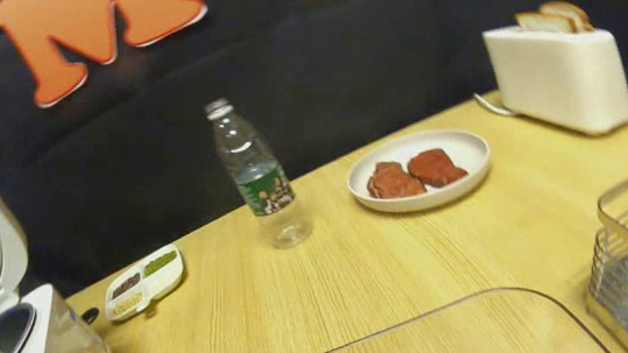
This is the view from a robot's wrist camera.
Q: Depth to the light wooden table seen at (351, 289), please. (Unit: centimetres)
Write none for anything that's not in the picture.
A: ~36.1 centimeters
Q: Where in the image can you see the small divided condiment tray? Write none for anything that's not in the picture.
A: (143, 281)
